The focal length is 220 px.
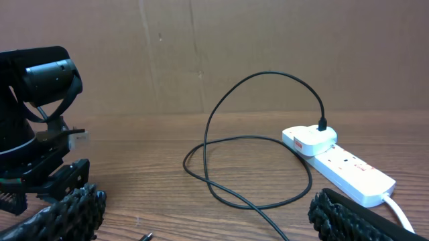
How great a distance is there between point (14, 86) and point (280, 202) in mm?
372

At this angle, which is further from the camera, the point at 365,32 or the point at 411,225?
the point at 365,32

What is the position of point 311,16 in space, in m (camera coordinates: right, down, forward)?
(0.228, -0.237, 0.498)

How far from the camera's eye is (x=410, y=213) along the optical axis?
280 mm

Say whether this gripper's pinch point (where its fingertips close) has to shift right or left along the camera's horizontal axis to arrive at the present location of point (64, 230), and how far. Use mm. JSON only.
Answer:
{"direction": "left", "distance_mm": 48}

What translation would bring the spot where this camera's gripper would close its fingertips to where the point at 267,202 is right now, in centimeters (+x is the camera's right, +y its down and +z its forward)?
(8.3, 9.0, 23.0)

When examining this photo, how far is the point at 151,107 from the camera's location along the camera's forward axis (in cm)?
69.3

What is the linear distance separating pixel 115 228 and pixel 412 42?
69.4cm

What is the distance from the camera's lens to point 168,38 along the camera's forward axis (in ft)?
1.922

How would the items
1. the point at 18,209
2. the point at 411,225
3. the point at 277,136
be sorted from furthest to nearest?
1. the point at 277,136
2. the point at 18,209
3. the point at 411,225

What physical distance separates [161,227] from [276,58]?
0.460 m

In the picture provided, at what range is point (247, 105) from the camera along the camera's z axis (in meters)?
0.624

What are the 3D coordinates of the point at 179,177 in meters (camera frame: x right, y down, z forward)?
(-0.060, 0.107, 0.401)

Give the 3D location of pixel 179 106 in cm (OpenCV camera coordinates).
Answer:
(-9.9, -4.2, 66.9)

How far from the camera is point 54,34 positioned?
25.57 inches

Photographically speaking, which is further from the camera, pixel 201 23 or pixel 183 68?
pixel 183 68

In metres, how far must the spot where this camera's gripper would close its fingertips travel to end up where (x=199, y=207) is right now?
0.258

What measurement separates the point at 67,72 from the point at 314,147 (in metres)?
0.383

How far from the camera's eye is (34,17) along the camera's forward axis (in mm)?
639

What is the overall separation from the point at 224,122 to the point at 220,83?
0.114 metres

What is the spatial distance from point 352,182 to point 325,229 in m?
0.270

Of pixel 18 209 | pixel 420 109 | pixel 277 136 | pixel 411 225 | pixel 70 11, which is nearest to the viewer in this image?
pixel 411 225

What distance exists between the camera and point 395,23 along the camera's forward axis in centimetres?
47.2

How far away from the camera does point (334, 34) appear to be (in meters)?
0.504

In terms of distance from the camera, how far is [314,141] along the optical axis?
1.201 ft

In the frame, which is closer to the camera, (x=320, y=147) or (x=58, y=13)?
(x=320, y=147)

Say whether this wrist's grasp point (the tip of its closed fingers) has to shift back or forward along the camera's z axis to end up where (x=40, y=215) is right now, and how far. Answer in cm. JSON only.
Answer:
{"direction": "back", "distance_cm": 2.8}
